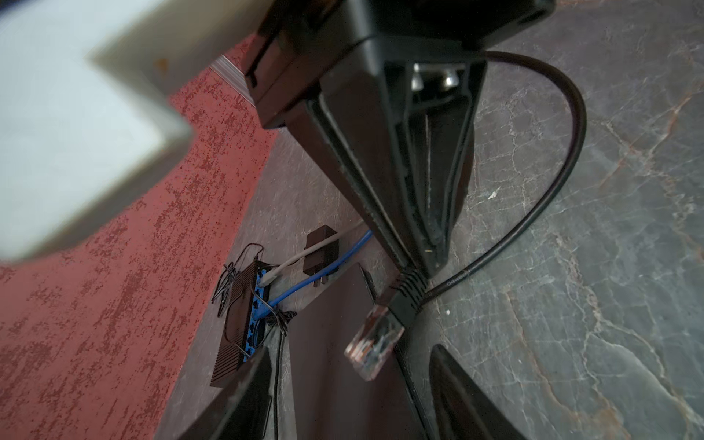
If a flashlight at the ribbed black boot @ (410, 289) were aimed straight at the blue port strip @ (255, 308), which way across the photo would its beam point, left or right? Left.
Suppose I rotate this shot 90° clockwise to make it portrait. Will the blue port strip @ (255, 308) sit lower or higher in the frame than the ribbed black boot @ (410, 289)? Higher.
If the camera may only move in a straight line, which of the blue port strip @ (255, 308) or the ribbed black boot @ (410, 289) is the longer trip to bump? The blue port strip.
